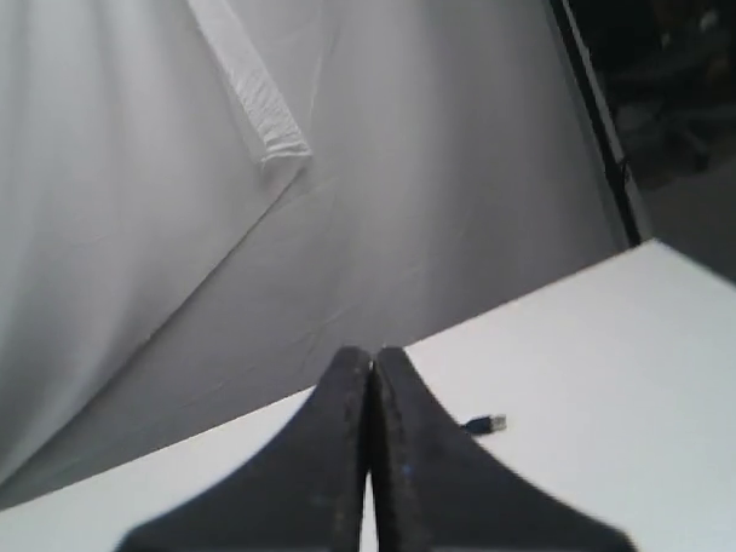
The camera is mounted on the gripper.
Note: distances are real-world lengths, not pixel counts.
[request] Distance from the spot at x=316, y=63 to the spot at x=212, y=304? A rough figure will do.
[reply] roughly 49 centimeters
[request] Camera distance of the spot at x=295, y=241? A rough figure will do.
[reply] It's 113 centimeters away.
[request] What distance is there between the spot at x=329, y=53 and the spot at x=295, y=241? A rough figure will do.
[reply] I get 34 centimeters.
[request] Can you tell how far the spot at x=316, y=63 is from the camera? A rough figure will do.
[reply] Its depth is about 102 centimeters.
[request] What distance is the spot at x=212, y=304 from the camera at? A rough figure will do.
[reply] Approximately 115 centimeters.
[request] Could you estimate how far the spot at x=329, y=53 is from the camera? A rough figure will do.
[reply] 102 centimeters or so.
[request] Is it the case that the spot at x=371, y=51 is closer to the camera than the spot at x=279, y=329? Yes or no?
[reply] Yes
